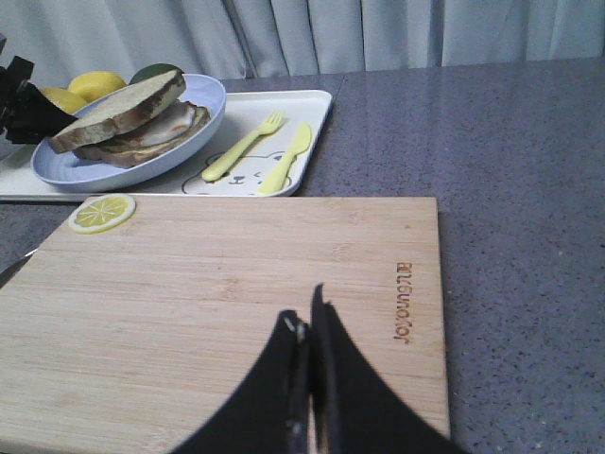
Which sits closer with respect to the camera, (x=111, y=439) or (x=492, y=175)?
(x=111, y=439)

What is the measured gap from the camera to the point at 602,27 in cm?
62.5

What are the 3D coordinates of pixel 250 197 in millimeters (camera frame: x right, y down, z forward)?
(-44, -17, 421)

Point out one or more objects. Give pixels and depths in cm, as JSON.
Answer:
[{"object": "wooden cutting board", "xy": [189, 284], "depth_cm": 33.5}]

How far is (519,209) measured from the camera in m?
0.39

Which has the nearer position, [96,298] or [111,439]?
[111,439]

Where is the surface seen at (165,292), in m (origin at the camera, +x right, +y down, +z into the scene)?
(-0.095, 0.054, 0.331)

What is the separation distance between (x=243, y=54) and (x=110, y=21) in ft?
0.73

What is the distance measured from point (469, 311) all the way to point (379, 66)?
50.0 cm

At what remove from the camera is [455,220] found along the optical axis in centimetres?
38.4

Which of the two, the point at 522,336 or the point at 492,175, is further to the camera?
the point at 492,175

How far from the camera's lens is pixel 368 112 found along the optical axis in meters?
0.59

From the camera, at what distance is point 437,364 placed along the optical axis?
25.5 cm

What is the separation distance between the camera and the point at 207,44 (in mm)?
755

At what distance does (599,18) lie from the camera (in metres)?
0.62

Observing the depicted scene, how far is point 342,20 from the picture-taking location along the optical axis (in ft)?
2.23

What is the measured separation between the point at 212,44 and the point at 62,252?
47.8cm

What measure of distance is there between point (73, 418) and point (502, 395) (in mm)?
234
